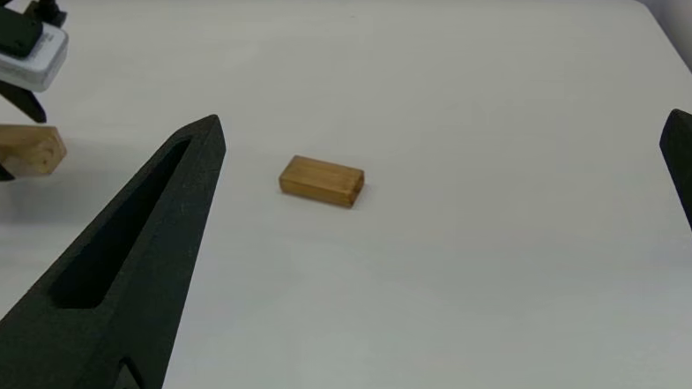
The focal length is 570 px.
Prompt: How far from the arched block at x=22, y=148 is the slab at x=322, y=181? [inches] Tell me briefly.
Response: ~8.6 inches

Prompt: Out of the point at x=680, y=22 and the slab at x=322, y=181, which is closer in? Answer in a sentence.
Response: That's the slab at x=322, y=181.

Prompt: is the point at x=448, y=230 nearer to camera compared to the point at x=78, y=267
Return a boolean.
Response: False

